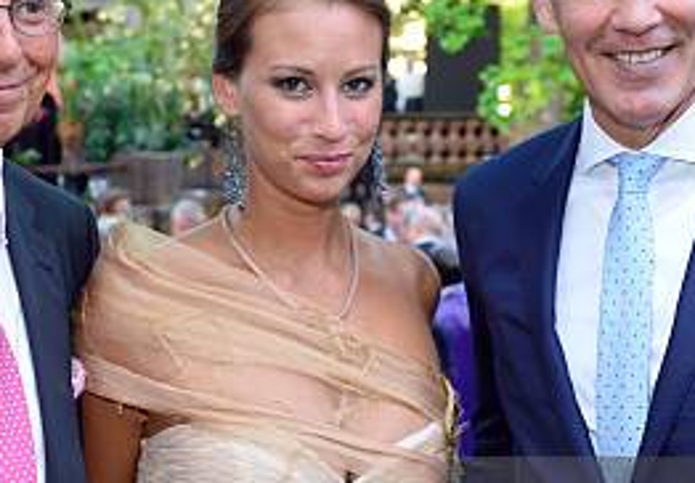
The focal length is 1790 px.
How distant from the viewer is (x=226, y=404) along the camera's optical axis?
356 centimetres

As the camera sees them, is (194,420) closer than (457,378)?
Yes

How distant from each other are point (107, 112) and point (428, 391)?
1542 centimetres

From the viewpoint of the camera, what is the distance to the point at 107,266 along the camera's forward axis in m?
3.69

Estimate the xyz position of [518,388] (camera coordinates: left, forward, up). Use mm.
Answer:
(-309, 3229, -266)

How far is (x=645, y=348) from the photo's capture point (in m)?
3.12

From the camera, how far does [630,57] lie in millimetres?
3185

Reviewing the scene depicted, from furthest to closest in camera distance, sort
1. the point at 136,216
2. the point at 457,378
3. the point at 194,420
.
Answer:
the point at 136,216 → the point at 457,378 → the point at 194,420

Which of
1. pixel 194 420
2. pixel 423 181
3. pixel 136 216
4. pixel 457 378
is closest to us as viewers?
pixel 194 420

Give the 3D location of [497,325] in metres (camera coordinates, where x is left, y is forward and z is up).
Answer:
(-0.28, 3.31, -0.15)

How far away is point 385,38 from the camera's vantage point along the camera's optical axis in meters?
3.82

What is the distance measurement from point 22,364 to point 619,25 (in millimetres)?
1193

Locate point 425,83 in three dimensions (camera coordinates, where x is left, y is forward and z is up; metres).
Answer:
(-1.39, 32.08, 2.80)

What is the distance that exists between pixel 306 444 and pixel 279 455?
6 centimetres

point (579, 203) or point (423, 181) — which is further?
point (423, 181)

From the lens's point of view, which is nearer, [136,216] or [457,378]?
[457,378]

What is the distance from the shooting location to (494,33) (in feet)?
99.0

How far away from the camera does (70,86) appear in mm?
18514

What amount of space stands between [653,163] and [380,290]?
2.69 ft

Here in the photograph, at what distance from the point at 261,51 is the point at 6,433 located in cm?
112

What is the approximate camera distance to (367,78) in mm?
3708

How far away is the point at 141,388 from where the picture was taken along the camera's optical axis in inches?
140

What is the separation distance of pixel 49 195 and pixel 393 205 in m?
18.2
